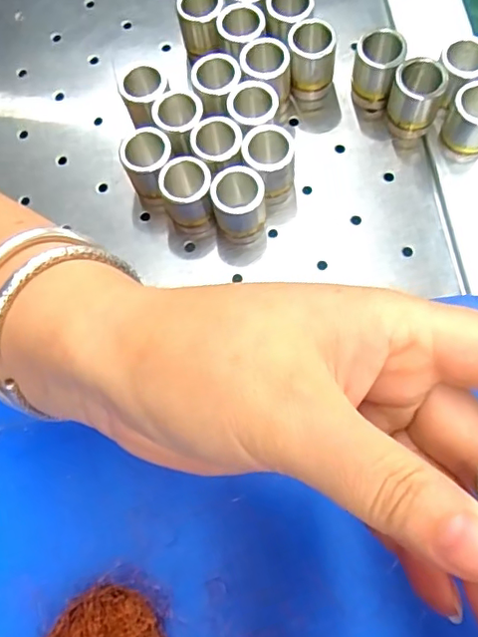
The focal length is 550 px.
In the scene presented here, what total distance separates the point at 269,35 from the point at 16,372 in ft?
0.628

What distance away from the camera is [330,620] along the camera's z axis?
0.679 ft

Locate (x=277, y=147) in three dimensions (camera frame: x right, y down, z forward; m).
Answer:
(0.017, -0.075, 0.243)

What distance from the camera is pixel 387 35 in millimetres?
251

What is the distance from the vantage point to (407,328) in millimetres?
138

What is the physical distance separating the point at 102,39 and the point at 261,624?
299 millimetres

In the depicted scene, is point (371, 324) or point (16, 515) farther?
point (16, 515)

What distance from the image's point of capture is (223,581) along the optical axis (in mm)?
215

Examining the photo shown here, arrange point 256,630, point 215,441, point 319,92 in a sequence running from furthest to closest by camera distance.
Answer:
1. point 319,92
2. point 256,630
3. point 215,441

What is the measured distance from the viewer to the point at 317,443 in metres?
0.123

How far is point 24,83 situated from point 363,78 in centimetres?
18.4

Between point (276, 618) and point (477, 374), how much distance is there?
131 mm

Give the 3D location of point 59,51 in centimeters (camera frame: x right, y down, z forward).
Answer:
(-10.0, -14.8, 31.0)

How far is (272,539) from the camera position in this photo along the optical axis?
0.217m

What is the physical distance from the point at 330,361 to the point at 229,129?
150 mm

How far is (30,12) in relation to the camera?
1.041 ft

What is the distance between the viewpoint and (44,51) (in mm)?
310

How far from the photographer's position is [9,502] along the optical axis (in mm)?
235

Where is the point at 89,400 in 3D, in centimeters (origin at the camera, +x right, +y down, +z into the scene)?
(-4.2, 2.3, 15.9)

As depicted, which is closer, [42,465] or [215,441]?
[215,441]

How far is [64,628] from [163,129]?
0.672 ft

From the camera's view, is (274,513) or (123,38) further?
(123,38)

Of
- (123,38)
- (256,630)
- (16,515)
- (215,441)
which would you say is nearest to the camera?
(215,441)
